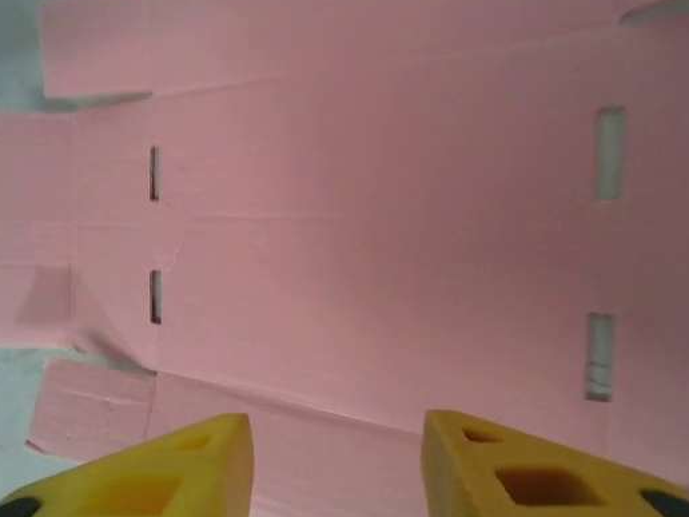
How far into the scene is pixel <243, 405>, counting from the camera?
[A] 30.4 cm
[B] 17.4 cm

B

Distance from camera to pixel <601, 207>: does it exceed 5 cm?
[A] No
[B] Yes

B

Estimate the real-world distance between pixel <4, 472> and pixel <601, 207>.
[A] 18.5 cm
[B] 47.0 cm
[C] 29.5 cm
[D] 75.1 cm

C

Report the depth value at pixel <601, 8>.
[A] 1.4 cm
[B] 5.6 cm
[C] 2.8 cm
[D] 11.4 cm

D

Compute the depth of pixel <481, 174> in camera coordinates.
[A] 13.0 cm
[B] 7.3 cm
[C] 41.1 cm
[D] 23.1 cm

A

From this vantage point, how far off is pixel <214, 64>?
[A] 17.1 cm
[B] 7.9 cm

A

